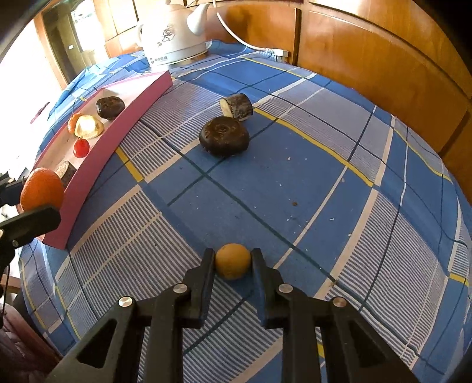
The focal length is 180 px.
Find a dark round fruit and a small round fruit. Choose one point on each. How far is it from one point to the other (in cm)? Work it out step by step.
Dark round fruit: pixel (223, 136), depth ~ 15.1 cm
Small round fruit: pixel (233, 257), depth ~ 10.7 cm
Gap in the image plane ~ 9.3 cm
Depth gap = 15.1 - 10.7 = 4.4 cm
Straight-line distance = sqrt(gap in the image plane**2 + depth gap**2) = sqrt(9.3**2 + 4.4**2) = 10.3 cm
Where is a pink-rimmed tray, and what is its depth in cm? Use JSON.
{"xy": [140, 88], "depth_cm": 25.3}
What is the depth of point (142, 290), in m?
0.112
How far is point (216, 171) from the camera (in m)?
0.159
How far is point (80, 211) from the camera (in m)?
0.143
